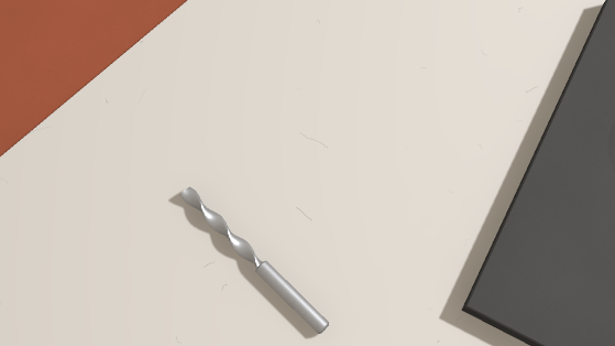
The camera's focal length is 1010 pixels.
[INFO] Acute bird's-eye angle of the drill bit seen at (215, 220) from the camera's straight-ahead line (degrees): 50
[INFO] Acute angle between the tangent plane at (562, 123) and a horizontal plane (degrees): 0
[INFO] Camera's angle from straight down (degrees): 17
